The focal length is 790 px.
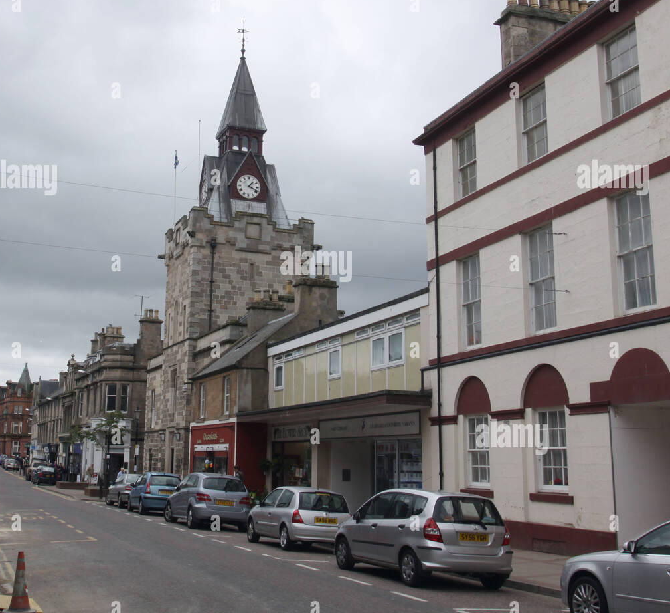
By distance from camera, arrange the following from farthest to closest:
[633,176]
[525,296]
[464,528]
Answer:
[525,296], [633,176], [464,528]

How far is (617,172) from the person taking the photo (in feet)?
50.6

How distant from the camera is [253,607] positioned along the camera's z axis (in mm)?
10087

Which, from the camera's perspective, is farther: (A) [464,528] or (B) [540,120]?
(B) [540,120]

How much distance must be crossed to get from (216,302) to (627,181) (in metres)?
32.0

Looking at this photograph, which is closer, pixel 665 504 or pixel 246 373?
pixel 665 504

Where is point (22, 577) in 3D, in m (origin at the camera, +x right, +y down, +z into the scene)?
(-3.76, 3.26, 9.51)

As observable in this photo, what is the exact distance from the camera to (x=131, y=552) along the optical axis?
16.0 m

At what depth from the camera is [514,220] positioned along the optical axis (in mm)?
18407

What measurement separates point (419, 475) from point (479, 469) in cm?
360

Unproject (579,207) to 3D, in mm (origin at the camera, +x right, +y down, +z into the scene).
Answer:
(5008, -2024, 16348)

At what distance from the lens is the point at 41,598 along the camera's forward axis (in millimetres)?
10807

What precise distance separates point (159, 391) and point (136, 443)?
1046 centimetres

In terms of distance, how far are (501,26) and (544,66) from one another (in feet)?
11.1

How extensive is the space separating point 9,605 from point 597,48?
14.5 metres

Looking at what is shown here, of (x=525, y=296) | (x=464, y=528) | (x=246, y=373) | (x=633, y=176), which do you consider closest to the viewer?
(x=464, y=528)

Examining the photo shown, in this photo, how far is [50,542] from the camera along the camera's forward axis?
58.4 ft

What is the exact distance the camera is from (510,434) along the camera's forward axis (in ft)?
58.7

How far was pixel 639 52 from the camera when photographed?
15156 mm

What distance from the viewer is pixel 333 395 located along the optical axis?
27270mm

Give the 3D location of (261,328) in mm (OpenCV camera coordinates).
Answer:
(-3440, 1013, 37227)

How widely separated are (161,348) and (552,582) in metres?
48.4

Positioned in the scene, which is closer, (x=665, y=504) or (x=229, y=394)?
(x=665, y=504)
